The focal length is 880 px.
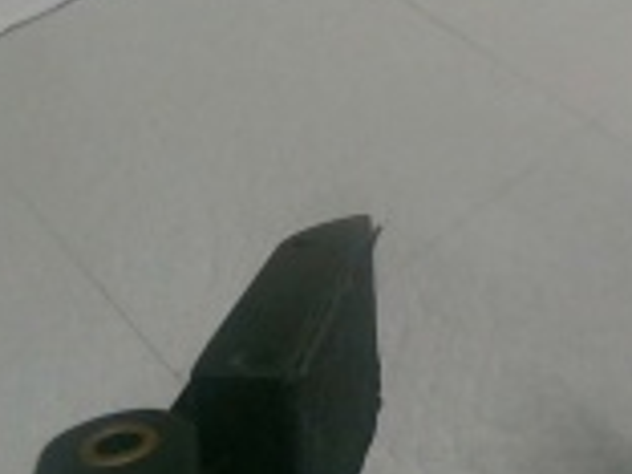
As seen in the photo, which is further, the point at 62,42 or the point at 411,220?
the point at 62,42

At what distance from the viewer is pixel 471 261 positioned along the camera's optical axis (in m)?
0.154

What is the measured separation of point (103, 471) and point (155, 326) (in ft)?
0.290

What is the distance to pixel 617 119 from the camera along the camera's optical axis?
17.0 centimetres

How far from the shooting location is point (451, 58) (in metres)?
0.189

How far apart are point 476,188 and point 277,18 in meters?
0.068

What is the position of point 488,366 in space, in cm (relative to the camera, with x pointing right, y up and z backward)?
(2.8, -2.1, -14.0)

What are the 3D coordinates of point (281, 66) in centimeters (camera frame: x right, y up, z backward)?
(-0.6, 3.6, -19.4)

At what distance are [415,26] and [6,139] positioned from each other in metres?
0.087

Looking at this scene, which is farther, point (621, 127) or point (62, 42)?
point (62, 42)

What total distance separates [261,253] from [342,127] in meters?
0.034

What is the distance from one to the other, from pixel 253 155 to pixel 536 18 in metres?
0.072

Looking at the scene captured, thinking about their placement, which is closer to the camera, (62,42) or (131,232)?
(131,232)

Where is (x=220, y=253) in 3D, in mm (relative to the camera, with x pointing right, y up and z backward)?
(-16, -3, -164)

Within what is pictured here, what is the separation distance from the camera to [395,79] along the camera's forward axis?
0.187m

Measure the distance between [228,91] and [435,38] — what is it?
0.046m

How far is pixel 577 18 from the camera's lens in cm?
19.2

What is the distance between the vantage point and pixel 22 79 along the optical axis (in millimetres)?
201

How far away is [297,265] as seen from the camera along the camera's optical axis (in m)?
0.092

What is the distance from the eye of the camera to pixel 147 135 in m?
0.185

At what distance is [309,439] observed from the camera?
74mm
